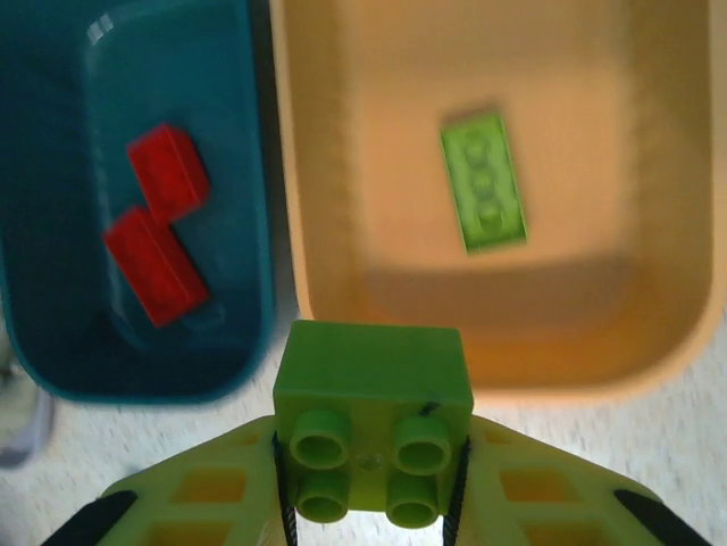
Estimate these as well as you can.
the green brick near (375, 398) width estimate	32 millimeters.
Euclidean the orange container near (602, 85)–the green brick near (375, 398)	211 millimeters.
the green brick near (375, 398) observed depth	72 millimeters.
